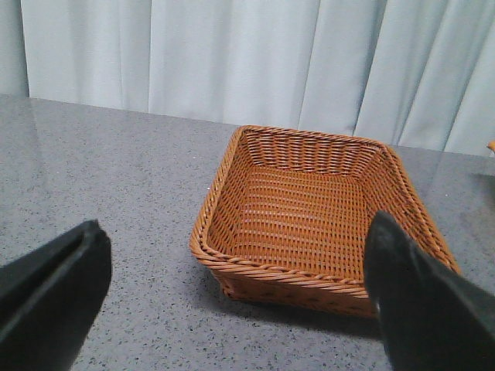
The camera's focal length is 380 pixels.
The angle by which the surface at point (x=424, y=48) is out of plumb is 2 degrees.
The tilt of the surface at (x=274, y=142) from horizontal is 76 degrees.
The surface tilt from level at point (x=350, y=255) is 1 degree.
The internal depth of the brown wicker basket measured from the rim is 5.6cm.
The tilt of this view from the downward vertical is 61 degrees.
